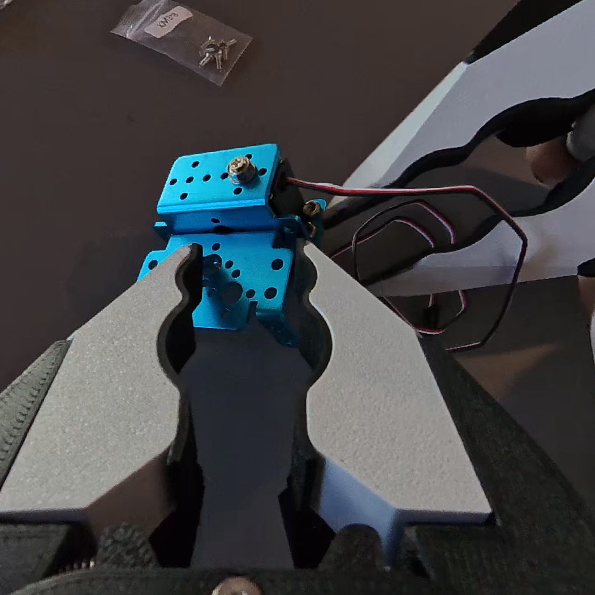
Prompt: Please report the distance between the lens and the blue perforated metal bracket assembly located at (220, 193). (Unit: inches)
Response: Maybe 5.8 inches.

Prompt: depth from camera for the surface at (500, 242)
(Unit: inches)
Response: About 5.7 inches.

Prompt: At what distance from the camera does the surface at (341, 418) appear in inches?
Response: That's 3.1 inches.

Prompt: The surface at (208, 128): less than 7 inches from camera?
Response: No.

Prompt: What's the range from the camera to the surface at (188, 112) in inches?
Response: The surface at (188, 112) sits about 8.5 inches away.

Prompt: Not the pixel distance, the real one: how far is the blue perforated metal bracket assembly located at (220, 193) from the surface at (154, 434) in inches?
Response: They're about 3.7 inches apart.

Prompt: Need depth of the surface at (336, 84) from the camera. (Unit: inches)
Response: That's 9.7 inches.

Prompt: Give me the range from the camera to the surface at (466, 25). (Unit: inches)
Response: It's 11.5 inches away.

